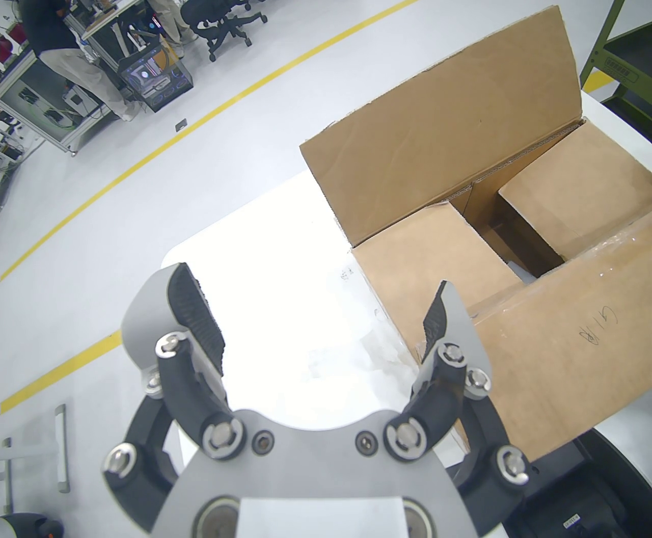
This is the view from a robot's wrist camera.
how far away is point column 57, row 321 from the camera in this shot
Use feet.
I'd say 5.3 feet.
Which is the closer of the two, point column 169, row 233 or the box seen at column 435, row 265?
Going with the box seen at column 435, row 265.
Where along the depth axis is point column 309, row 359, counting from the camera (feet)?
Its depth is about 1.4 feet.
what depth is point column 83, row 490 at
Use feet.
Roughly 3.6 feet from the viewpoint.
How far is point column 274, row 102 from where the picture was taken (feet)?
I'd say 5.7 feet.
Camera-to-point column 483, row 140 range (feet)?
I'd say 0.8 feet.
